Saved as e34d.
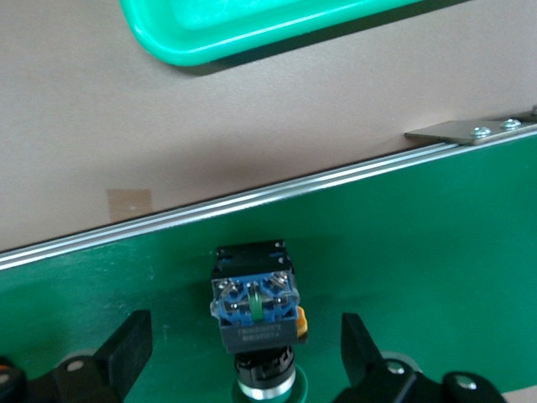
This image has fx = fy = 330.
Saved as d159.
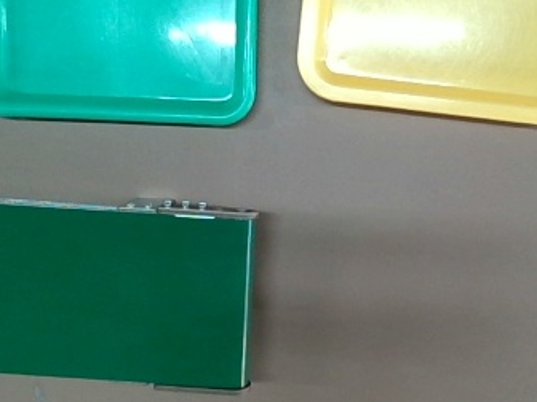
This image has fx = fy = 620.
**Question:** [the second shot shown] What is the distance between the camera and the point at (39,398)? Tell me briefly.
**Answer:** 24.7 inches or so.

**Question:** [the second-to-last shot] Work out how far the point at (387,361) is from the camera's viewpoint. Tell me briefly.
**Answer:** Looks like 4.2 inches.

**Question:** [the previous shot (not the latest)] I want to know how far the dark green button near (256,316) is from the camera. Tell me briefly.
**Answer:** Maybe 5.2 inches.

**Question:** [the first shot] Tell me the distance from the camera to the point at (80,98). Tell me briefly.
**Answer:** Estimated at 7.8 inches.

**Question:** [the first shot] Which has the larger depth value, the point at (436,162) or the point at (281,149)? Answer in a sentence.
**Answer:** The point at (281,149) is more distant.

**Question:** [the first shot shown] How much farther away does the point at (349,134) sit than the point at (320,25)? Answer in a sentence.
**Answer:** It's 1.5 inches farther away.

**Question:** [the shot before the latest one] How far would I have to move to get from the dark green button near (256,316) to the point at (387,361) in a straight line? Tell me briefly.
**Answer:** approx 2.0 inches

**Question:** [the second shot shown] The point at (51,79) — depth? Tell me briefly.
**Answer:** Roughly 23.0 inches from the viewpoint.

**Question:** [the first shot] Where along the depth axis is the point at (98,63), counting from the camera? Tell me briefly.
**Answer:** 7.6 inches or so.

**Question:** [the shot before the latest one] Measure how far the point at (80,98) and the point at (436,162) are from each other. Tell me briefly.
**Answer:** Looks like 8.0 inches.

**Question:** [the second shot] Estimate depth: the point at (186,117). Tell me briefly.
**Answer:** About 21.9 inches from the camera.

